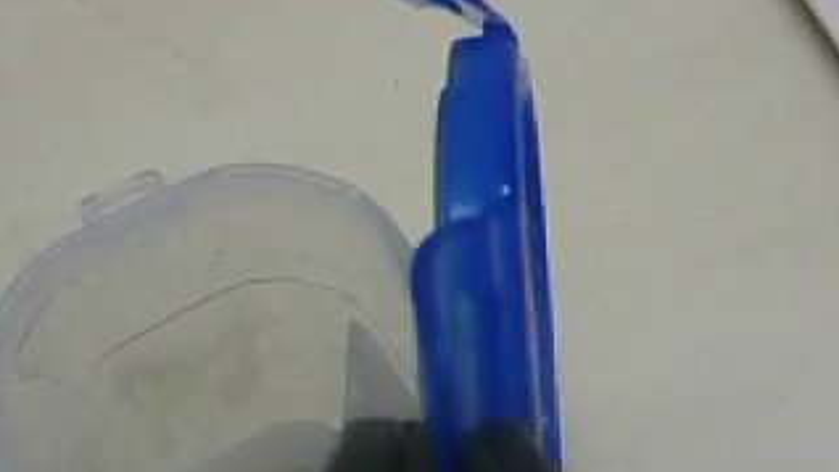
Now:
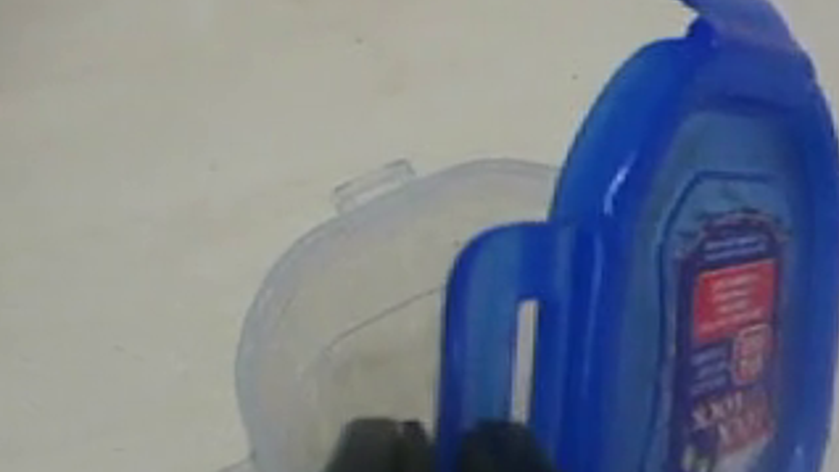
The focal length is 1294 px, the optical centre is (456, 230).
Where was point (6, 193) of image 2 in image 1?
out of view
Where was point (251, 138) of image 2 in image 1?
[69, 159]
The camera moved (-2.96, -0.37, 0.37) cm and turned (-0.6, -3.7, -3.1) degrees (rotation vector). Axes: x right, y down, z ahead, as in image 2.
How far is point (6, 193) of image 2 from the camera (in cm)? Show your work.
In image 1: out of view, so can't triangulate
Depth: about 41.8 cm
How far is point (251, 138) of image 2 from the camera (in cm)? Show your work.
In image 1: (69, 159)
Lens distortion: small
Corrected for the turn = (69, 159) rotated by (0.6, 3.7, 3.1) degrees = (163, 128)
Shift in x = 163 - 251 = -88 px
Pixels from centre = 163 - 456 = -293 px
Depth = (focal length * move right - pixels from centre * move ahead) / shift = (1294 * (-2.96) - (-293) * 0.37) / (-88) = (-3830.24 - (-108.41)) / (-88) = -3721.83 / (-88) = 42.3 cm
